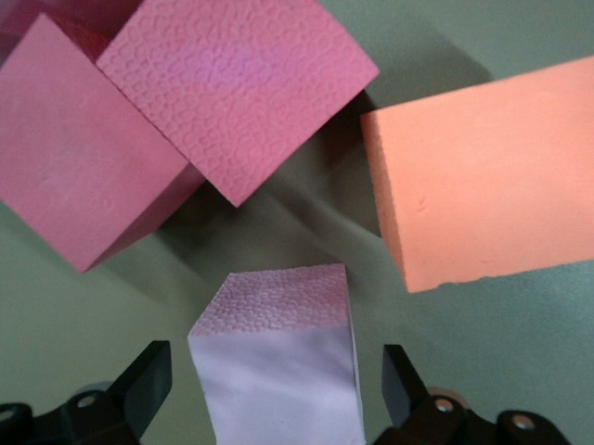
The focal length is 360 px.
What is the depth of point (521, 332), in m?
0.182
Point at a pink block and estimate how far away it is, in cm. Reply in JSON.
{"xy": [238, 81], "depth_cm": 10.4}
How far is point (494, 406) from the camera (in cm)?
19.5
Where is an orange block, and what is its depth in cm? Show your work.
Pixel: (484, 167)
Edge pixels: (476, 86), (511, 272)
Size in the image = √((511 − 476)² + (272 − 86)²) = 189 px
Actual size ≈ 5.8 cm
Depth = focal length × actual size / size in the image = 360 × 5.8 / 189 = 11.0 cm
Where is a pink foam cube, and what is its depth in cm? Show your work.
Pixel: (273, 348)
Edge pixels: (196, 370), (354, 352)
Size in the image = √((354 − 196)² + (370 − 352)²) = 159 px
Actual size ≈ 5.8 cm
Depth = focal length × actual size / size in the image = 360 × 5.8 / 159 = 13.1 cm
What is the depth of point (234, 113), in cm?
10.7
